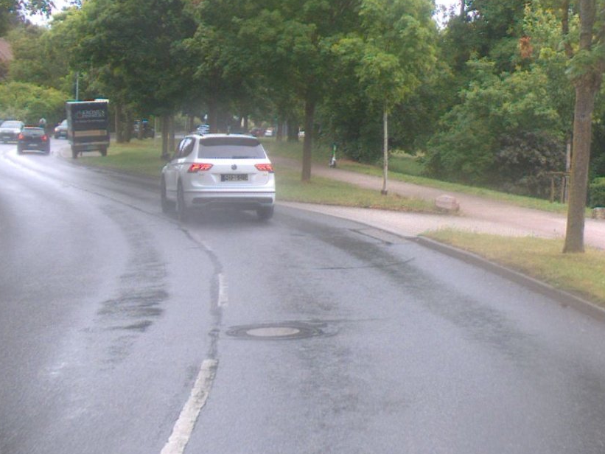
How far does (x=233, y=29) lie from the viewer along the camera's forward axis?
36591mm

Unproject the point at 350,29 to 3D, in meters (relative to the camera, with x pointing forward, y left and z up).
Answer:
(35.50, -1.40, 5.63)

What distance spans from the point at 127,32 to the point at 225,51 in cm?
1104

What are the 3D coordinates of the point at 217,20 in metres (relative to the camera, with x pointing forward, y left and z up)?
(36.41, 2.58, 5.99)

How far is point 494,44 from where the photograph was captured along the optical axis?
197 ft

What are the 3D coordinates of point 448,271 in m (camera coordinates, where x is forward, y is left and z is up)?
(14.25, -1.74, -0.51)

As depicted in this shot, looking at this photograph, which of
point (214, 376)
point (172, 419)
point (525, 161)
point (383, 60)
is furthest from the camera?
point (525, 161)

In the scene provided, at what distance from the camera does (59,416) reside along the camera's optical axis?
7.12 metres

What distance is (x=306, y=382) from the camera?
7916mm

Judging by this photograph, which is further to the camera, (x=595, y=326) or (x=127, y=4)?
(x=127, y=4)

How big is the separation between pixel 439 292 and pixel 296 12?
28.9m

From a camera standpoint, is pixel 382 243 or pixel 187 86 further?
pixel 187 86

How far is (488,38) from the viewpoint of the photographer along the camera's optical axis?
60385 mm

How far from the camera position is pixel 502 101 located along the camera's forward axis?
177ft

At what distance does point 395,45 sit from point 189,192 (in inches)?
641

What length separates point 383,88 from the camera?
31311mm

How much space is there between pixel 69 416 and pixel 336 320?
386cm

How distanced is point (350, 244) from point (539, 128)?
3608cm

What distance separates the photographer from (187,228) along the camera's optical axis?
22431 millimetres

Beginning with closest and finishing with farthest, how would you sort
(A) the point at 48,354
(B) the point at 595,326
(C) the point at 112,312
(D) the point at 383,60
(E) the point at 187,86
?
(A) the point at 48,354
(B) the point at 595,326
(C) the point at 112,312
(D) the point at 383,60
(E) the point at 187,86

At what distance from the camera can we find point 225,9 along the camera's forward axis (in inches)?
1461

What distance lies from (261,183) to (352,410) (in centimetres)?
1570
